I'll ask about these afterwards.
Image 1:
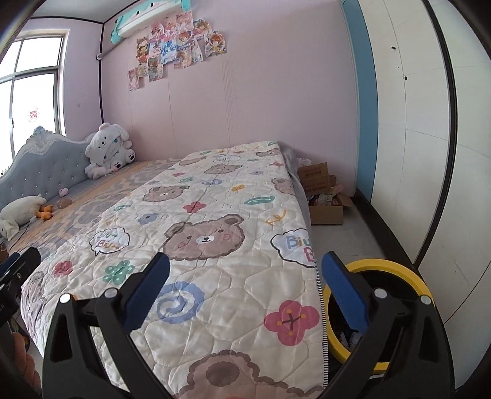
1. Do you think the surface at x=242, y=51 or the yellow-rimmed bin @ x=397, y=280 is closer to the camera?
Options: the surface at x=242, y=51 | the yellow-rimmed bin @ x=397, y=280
the yellow-rimmed bin @ x=397, y=280
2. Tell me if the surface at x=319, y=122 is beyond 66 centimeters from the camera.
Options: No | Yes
Yes
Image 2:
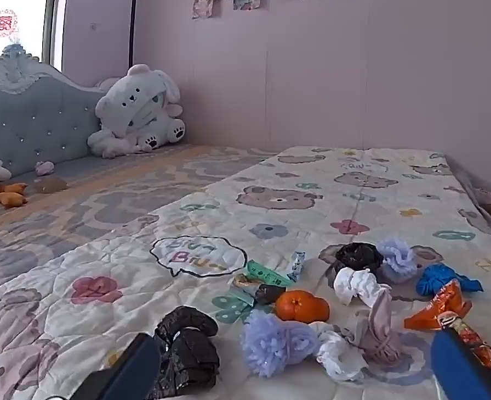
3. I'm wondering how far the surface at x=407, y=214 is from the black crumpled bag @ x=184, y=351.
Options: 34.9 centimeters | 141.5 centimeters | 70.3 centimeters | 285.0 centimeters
70.3 centimeters
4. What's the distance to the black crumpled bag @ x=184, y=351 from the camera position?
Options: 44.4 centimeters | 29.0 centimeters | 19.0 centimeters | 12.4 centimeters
29.0 centimeters
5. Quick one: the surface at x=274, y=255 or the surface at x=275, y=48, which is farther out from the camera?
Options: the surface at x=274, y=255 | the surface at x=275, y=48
the surface at x=275, y=48
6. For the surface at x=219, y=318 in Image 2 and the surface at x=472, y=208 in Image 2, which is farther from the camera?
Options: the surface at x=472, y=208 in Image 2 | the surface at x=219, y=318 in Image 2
the surface at x=472, y=208 in Image 2
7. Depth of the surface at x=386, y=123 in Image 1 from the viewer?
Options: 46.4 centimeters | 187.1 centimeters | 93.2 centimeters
93.2 centimeters
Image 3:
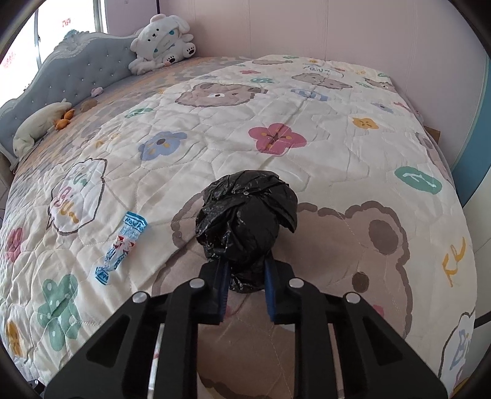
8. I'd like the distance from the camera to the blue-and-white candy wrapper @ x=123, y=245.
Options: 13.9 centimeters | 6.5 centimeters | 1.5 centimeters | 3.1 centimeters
13.9 centimeters
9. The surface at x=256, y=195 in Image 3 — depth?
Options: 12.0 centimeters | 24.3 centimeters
12.0 centimeters
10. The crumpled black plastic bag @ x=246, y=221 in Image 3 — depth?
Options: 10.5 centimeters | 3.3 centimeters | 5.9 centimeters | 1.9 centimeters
10.5 centimeters
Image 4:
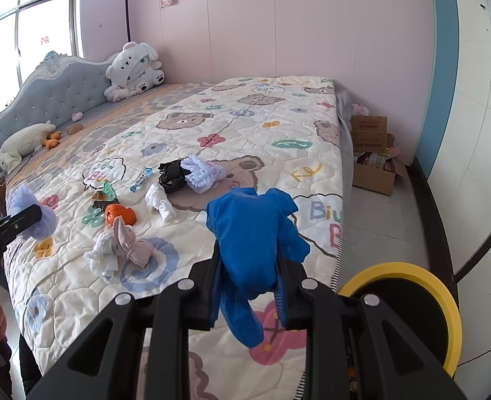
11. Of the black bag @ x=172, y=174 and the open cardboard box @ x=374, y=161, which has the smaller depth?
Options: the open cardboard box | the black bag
the black bag
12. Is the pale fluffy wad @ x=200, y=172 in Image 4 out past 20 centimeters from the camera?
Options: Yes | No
Yes
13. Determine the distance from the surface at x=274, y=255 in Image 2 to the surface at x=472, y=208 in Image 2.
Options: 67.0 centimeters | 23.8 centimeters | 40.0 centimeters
67.0 centimeters
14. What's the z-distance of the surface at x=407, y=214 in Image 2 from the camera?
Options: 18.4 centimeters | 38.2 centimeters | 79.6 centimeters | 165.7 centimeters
79.6 centimeters
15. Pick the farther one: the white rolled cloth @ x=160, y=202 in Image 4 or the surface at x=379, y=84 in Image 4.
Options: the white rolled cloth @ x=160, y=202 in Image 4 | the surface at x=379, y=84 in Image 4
the surface at x=379, y=84 in Image 4
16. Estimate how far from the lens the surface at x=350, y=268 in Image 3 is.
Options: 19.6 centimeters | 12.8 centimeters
12.8 centimeters
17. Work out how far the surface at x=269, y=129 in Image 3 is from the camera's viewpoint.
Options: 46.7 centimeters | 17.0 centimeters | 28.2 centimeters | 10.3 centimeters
28.2 centimeters
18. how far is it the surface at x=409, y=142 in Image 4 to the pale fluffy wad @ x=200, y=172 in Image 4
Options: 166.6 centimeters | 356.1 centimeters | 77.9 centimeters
166.6 centimeters
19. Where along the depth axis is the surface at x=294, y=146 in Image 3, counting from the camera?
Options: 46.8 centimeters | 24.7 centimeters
24.7 centimeters
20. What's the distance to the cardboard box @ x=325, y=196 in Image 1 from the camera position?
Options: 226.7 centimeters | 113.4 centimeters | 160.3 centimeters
160.3 centimeters
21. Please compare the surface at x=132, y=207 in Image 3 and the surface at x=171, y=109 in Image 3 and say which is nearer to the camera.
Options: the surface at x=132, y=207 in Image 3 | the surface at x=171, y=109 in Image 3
the surface at x=132, y=207 in Image 3
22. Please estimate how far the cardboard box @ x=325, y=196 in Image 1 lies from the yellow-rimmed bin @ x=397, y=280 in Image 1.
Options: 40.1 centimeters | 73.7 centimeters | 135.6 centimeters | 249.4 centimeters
135.6 centimeters
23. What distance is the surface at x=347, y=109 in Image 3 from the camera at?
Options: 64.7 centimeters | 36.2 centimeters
36.2 centimeters
